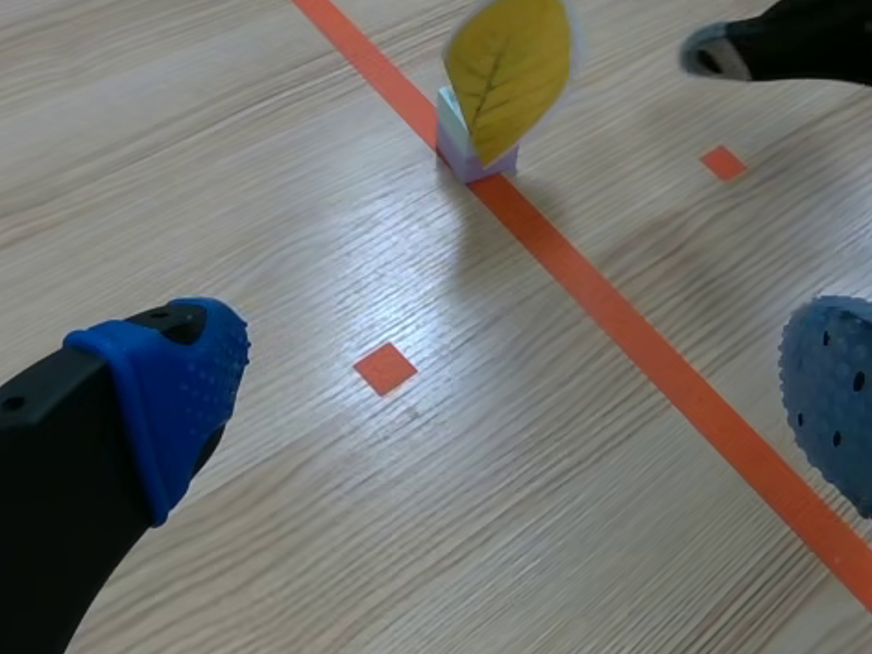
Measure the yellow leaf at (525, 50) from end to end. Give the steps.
Real size ~ 6.2 cm
Edge pixels: (461, 109), (568, 12)
Size in pixels = sqrt((568 - 461)**2 + (109 - 12)**2) = 144 px
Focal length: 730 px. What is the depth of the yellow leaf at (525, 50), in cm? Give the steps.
Depth = focal length * real size / size in pixels = 730 * 6.2 / 144 = 31.4 cm
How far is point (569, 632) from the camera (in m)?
0.266
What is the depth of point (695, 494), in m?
0.295
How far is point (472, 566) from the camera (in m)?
0.276
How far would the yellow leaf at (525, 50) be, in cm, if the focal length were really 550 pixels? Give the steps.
Depth = focal length * real size / size in pixels = 550 * 6.2 / 144 = 23.7 cm
